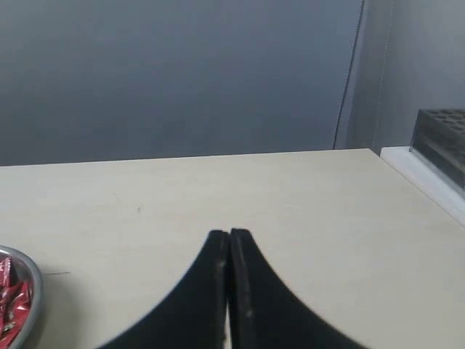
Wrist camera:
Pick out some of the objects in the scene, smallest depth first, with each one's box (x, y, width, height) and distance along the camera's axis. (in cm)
- round metal bowl: [0, 246, 44, 103], 36.7 cm
- dark gray box: [410, 109, 55, 81], 64.7 cm

